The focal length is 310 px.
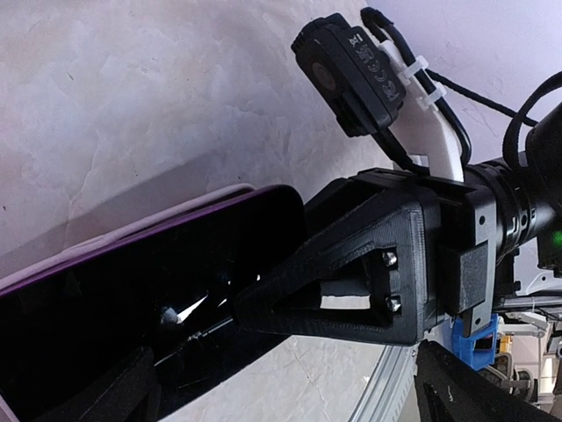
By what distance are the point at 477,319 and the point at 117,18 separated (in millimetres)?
214

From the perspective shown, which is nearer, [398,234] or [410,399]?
[398,234]

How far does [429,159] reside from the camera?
5.06 inches

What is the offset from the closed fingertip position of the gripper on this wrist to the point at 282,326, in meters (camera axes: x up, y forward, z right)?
(0.005, 0.023, -0.001)

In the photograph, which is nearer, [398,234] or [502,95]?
[398,234]

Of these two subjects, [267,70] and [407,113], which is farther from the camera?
[267,70]

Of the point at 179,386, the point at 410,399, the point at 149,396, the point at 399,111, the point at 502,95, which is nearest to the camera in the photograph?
the point at 149,396

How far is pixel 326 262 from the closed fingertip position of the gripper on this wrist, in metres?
0.038

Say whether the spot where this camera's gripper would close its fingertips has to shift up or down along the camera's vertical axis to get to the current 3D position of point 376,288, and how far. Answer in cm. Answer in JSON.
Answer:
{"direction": "up", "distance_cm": 2.0}

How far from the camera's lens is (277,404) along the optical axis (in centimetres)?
17.4

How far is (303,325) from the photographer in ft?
0.383

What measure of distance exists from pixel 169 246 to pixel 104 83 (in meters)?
0.078

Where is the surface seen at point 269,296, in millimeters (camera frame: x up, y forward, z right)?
(-32, 114, -5)

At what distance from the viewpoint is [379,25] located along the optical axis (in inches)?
4.67

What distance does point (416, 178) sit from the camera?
132 millimetres

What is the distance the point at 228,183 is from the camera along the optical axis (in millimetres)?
164

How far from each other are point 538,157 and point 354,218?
0.365 feet

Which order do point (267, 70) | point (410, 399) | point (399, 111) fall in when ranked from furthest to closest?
point (410, 399) > point (267, 70) > point (399, 111)

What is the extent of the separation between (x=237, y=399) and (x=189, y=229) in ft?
0.352

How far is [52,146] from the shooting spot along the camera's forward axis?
94 millimetres

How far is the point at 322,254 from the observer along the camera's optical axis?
108 millimetres

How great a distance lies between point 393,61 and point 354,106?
27 mm

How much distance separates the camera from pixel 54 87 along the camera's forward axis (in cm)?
9.4

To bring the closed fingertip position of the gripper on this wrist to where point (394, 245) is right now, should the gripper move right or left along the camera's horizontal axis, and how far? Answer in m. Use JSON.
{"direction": "right", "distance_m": 0.038}

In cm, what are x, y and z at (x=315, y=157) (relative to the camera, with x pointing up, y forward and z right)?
(4.1, 23.3, 2.6)

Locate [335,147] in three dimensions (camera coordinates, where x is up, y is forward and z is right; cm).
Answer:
(5.5, 26.1, 4.6)

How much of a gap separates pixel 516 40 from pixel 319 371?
1.878ft
